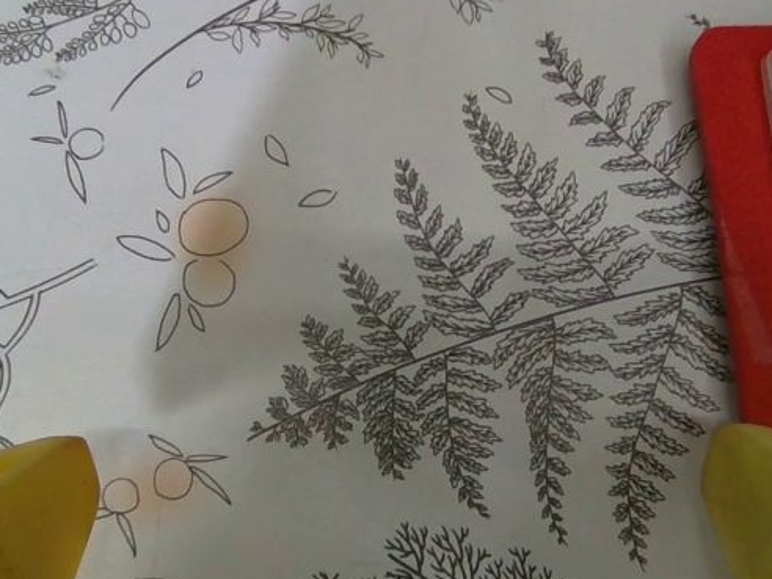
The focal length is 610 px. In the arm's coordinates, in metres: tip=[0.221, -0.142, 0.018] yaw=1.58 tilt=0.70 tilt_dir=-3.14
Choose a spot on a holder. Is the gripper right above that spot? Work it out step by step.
Holder: at (735, 222)
Spot straight below the gripper: (398, 456)
Error right in the picture ≈ 0.058 m
Error up in the picture ≈ 0.037 m
Picture right, in the arm's axes = (cos(yaw), sin(yaw)) = (cos(1.58), sin(1.58)) = (-0.009, 1.000)
Picture up, in the arm's axes = (-sin(yaw), cos(yaw)) = (-1.000, -0.009)
Move = error right * picture right + error up * picture up = 0.058 * (-0.009, 1.000) + 0.037 * (-1.000, -0.009) = (-0.038, 0.058) m
Goal = tip + move = (0.221, -0.142) + (-0.038, 0.058) = (0.183, -0.084) m
Length of the move = sqrt((-0.038)^2 + 0.058^2) = 0.069 m
Lined up (within 0.02 m)? 0.069 >= 0.02, so no
